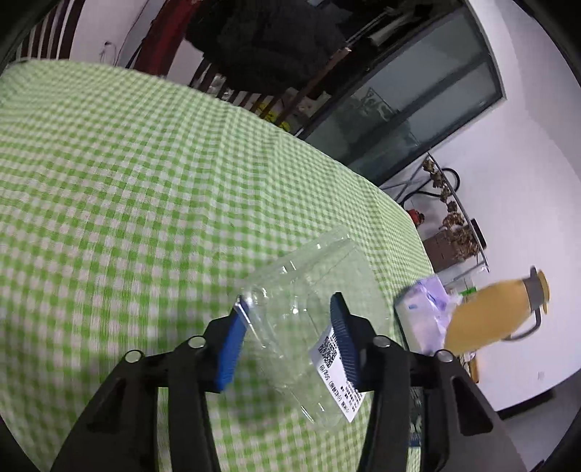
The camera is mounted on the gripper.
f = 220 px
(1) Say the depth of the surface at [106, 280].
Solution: About 0.104 m
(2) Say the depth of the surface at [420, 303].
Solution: About 0.255 m
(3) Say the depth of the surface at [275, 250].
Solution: About 0.207 m
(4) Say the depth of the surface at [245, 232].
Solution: About 0.194 m
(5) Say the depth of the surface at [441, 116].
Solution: About 1.575 m
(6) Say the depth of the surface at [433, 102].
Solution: About 1.443 m
